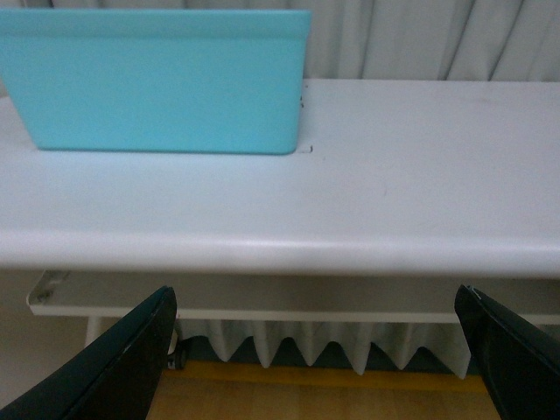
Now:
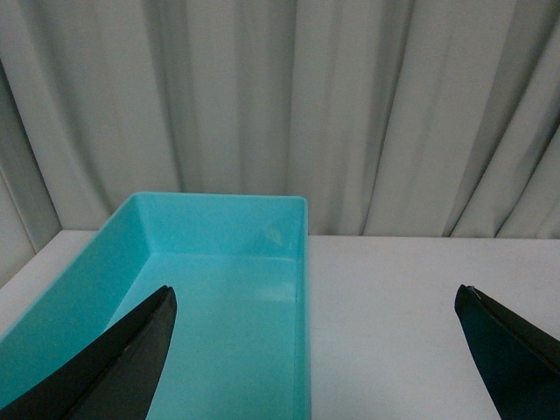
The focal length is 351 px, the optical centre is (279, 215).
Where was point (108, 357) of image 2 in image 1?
on the gripper
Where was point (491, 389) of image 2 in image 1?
on the gripper
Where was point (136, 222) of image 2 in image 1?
hidden
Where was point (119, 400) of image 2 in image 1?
on the gripper
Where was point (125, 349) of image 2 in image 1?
on the gripper
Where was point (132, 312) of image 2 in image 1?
on the gripper
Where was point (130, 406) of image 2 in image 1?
on the gripper
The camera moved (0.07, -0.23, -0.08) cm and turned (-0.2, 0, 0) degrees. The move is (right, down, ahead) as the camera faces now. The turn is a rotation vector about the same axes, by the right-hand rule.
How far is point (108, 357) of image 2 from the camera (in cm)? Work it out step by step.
In image 1: it moves with the camera, so can't triangulate
Depth: about 7.0 cm
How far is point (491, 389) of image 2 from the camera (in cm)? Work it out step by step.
In image 1: it moves with the camera, so can't triangulate
Depth: about 8.7 cm
